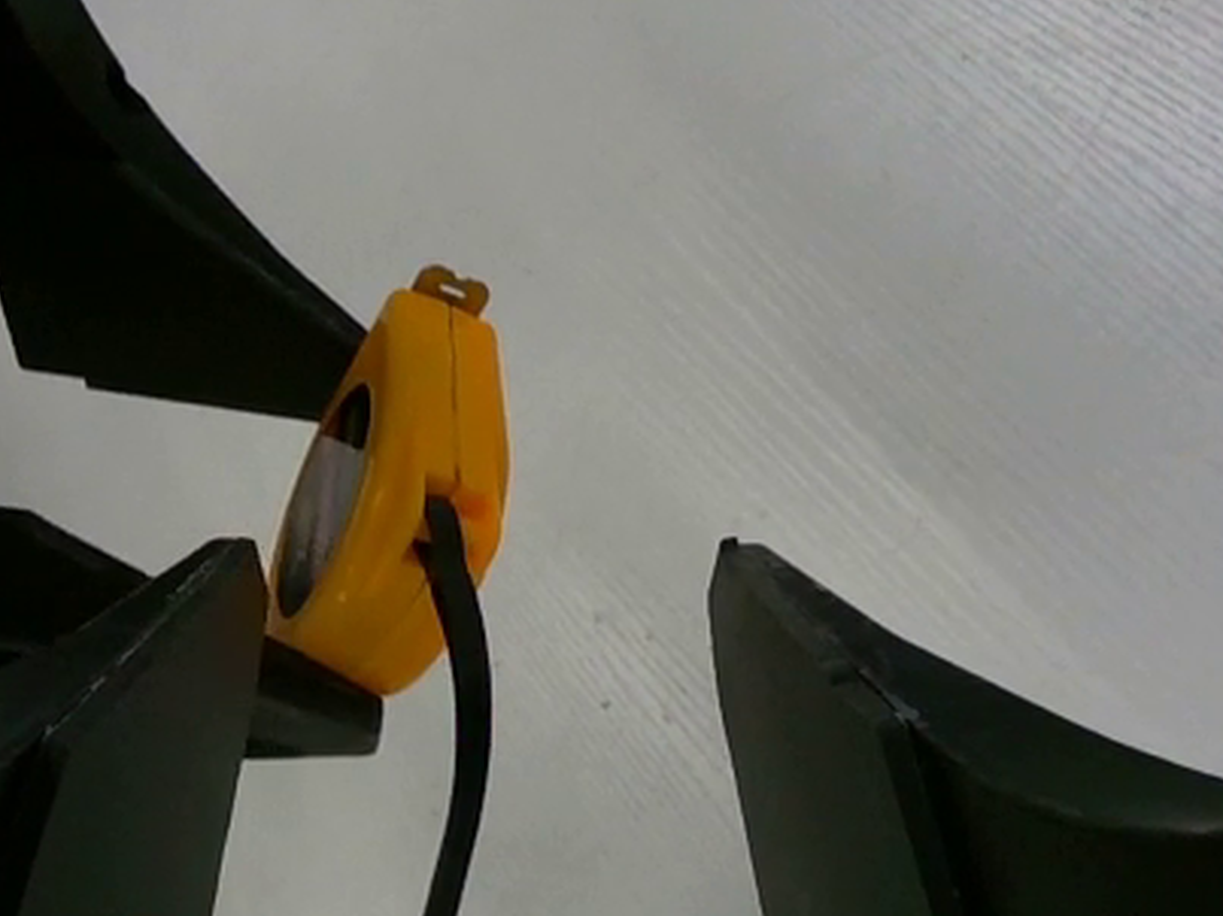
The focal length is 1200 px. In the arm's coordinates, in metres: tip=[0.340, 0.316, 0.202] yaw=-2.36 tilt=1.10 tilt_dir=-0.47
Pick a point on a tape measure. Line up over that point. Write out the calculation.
Tape measure: pixel (402, 480)
Where the gripper would land: (892, 568)
Offset right in the image ≈ -0.020 m
Offset up in the image ≈ 0.011 m
Image right, in the arm's axes = (cos(yaw), sin(yaw)) = (cos(-2.36), sin(-2.36)) = (-0.710, -0.704)
Image up, in the arm's axes = (-sin(yaw), cos(yaw)) = (0.704, -0.710)
Move = offset right × image right + offset up × image up = -0.020 × (-0.710, -0.704) + 0.011 × (0.704, -0.710) = (0.022, 0.006) m
New position = tip + move = (0.340, 0.316) + (0.022, 0.006) = (0.362, 0.322) m
Distance to move = √(0.022² + 0.006²) = 0.023 m
Lined up before the move (within 0.02 m)? 0.023 ≥ 0.02, so no
